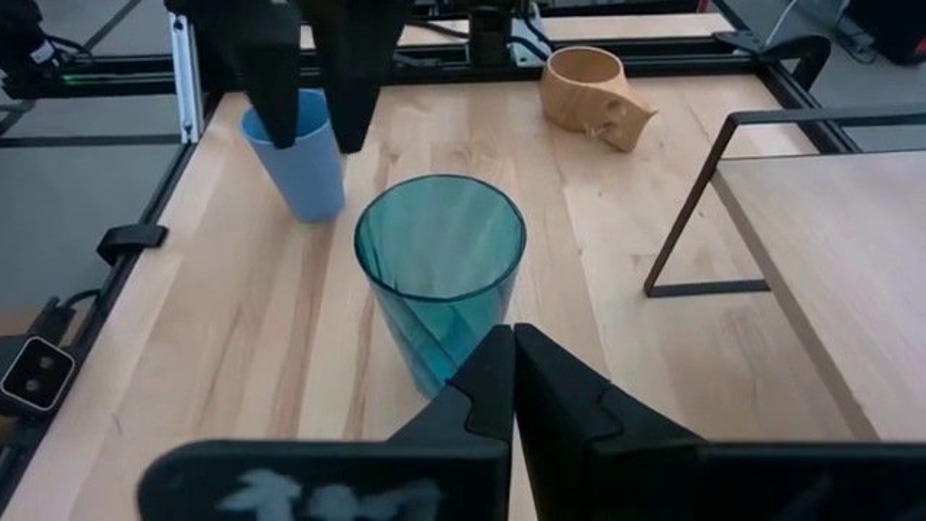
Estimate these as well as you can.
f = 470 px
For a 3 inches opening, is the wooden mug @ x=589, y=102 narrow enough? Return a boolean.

False

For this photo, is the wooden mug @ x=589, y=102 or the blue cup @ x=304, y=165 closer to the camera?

The blue cup.

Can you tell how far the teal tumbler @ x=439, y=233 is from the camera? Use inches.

11.5 inches.

